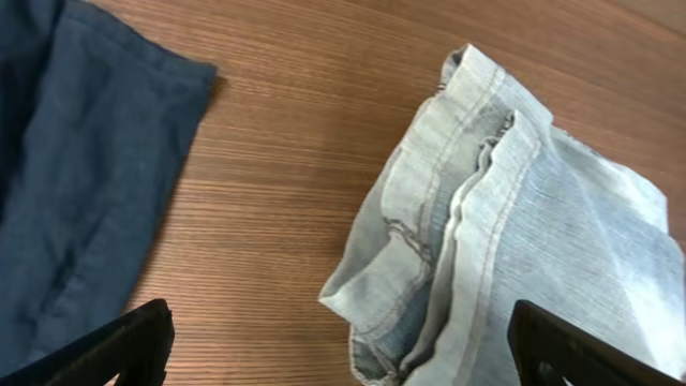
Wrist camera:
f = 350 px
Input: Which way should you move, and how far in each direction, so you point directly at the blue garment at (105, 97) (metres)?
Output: Translate 0.128 m to the left and 0.037 m up.
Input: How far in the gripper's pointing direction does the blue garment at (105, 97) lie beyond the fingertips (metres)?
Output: It's 0.119 m.
